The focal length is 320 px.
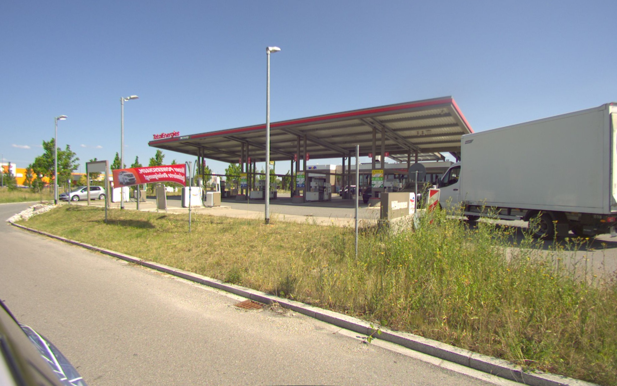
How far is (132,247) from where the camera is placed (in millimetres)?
8823

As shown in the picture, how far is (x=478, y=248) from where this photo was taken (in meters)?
5.02

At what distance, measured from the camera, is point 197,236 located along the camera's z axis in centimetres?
892

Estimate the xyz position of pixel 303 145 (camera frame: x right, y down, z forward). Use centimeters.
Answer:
(2, -455, 3235)

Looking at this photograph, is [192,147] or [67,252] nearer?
[67,252]

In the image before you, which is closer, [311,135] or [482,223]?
[482,223]

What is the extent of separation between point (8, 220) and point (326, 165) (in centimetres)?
3806

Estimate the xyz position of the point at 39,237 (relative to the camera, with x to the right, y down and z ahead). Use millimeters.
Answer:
(-9844, 1660, 11944)

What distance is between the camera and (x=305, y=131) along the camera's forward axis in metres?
26.7

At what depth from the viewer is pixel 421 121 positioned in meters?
22.3

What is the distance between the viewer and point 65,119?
19104 millimetres

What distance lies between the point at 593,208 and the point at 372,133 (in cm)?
1929

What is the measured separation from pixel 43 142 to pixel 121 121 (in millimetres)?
30333

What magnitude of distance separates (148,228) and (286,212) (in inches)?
343

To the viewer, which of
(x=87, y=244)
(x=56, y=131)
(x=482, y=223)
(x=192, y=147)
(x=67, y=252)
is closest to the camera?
(x=482, y=223)

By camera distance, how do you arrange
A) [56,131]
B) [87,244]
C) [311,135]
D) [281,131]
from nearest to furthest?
[87,244] < [56,131] < [281,131] < [311,135]

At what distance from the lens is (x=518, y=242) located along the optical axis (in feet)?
14.2

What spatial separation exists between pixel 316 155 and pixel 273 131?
12.4 m

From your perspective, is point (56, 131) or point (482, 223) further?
point (56, 131)

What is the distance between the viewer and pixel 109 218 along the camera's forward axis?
42.7 feet

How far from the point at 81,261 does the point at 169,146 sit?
32.6 metres

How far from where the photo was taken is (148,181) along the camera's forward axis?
11.7m

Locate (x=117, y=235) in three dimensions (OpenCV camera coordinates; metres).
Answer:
(-6.15, 1.41, 10.60)
